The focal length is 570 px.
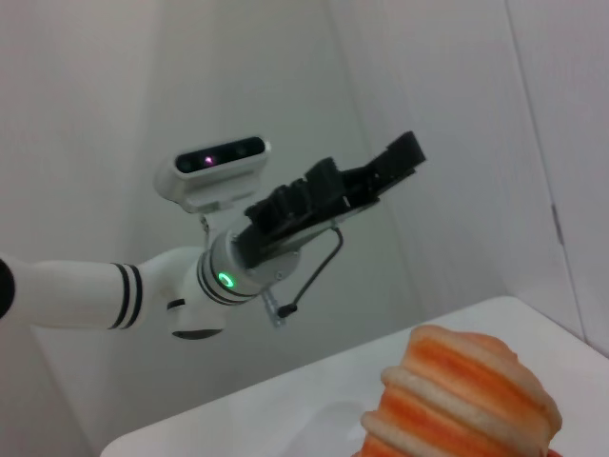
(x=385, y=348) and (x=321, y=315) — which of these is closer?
(x=385, y=348)

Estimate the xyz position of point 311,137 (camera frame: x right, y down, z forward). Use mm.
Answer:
(1, -201, 1256)

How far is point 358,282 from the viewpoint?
1.361 meters

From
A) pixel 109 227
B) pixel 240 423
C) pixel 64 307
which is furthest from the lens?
pixel 109 227

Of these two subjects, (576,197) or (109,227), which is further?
(109,227)

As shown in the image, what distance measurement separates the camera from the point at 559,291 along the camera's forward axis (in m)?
0.838

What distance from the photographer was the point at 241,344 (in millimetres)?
1339

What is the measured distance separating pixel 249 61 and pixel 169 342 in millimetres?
640

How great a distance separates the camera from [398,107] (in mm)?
1109

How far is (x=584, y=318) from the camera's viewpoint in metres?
0.803

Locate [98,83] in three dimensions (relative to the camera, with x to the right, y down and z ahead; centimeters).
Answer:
(-42.2, -29.1, 115.3)

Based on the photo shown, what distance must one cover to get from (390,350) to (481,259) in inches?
9.41

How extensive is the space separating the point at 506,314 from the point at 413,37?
483 millimetres

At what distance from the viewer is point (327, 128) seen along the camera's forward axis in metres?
1.258

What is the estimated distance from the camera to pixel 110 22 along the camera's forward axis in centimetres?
113.2

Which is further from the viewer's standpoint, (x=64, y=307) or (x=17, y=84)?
(x=17, y=84)

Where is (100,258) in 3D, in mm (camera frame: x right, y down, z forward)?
(-450, 61, 1238)

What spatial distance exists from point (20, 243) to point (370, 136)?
0.777 metres

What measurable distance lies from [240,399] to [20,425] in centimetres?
63.9

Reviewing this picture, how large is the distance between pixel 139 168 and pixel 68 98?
187 millimetres

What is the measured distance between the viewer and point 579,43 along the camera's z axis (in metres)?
0.623

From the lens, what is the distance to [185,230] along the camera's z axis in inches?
49.39

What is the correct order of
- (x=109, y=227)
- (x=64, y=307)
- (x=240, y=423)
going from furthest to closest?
(x=109, y=227) → (x=240, y=423) → (x=64, y=307)
